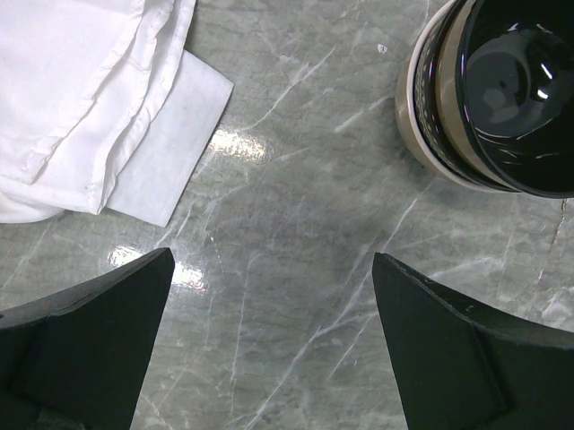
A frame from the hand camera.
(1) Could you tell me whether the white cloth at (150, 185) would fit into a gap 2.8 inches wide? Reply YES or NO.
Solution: YES
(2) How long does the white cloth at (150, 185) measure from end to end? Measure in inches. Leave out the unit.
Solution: 4.2
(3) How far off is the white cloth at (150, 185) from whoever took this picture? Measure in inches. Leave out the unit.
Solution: 8.9
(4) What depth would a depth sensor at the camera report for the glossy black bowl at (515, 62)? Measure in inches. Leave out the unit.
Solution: 7.3
